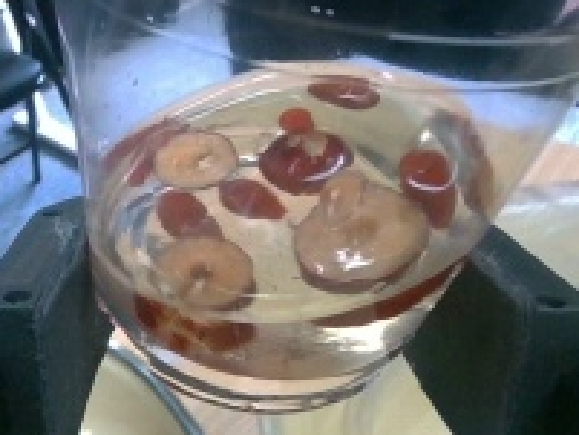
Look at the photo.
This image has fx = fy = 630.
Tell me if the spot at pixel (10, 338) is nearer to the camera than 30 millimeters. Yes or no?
No
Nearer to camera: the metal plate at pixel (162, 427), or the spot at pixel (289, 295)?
The spot at pixel (289, 295)
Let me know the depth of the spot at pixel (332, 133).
64 millimeters
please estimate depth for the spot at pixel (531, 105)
66 millimeters
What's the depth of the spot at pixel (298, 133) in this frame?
64 millimeters
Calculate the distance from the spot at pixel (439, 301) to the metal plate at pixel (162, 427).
109 millimeters
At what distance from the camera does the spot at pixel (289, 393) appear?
88 millimeters
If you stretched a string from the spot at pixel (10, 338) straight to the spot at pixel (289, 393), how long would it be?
39 millimeters
